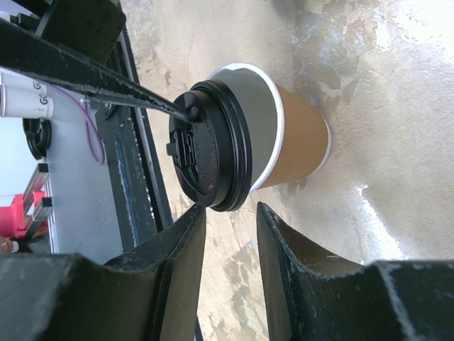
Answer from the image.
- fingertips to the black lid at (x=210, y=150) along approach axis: 3.5 cm.
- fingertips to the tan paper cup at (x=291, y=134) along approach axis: 4.2 cm.
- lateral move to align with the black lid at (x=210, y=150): Left: 1.2 cm.
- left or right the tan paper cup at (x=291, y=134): Right.
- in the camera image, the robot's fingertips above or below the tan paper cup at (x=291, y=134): Below.
